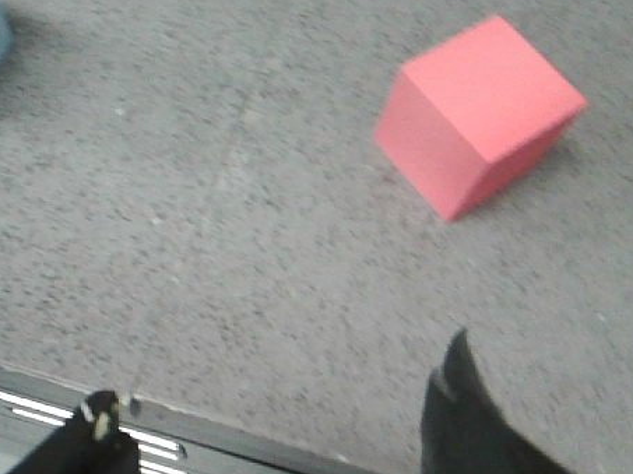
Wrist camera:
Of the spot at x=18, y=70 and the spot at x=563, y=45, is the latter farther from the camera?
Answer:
yep
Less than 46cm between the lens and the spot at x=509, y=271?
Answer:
yep
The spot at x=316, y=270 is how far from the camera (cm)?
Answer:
approx. 33.3cm
